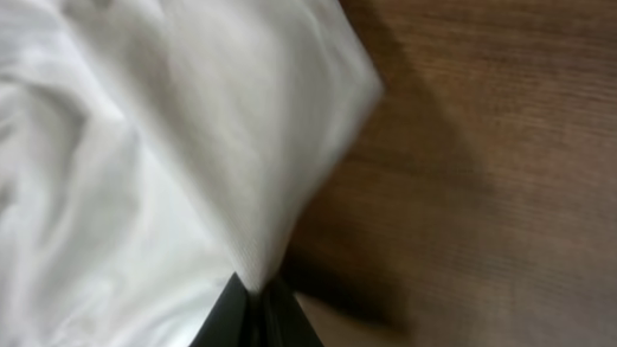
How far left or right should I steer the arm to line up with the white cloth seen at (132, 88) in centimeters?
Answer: left by 6.2cm
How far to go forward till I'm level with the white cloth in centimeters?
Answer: 11.2cm
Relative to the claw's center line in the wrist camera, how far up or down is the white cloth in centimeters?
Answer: up by 1.9cm
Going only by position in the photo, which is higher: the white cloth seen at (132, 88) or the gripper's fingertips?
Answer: the white cloth seen at (132, 88)
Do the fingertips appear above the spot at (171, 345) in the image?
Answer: yes
